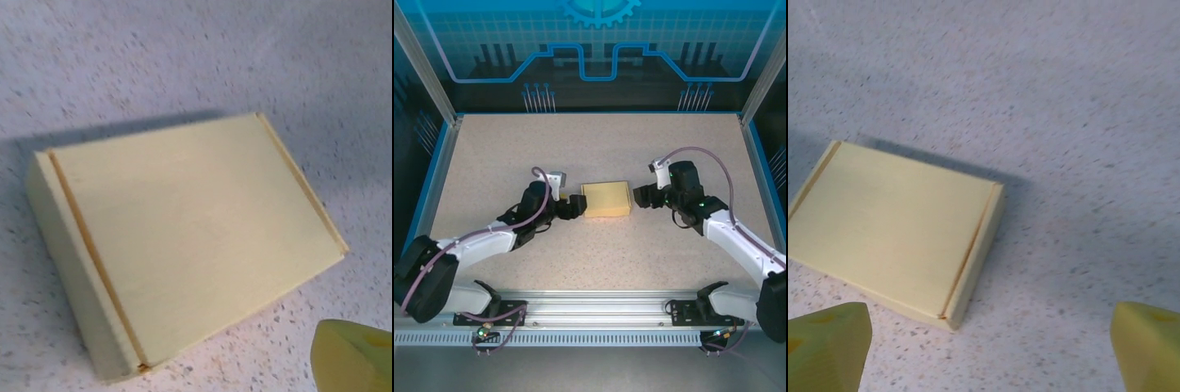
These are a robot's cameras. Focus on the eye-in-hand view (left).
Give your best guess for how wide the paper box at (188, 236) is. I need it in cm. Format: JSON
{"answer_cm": 10.1}
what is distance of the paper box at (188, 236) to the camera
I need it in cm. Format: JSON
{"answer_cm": 19.4}
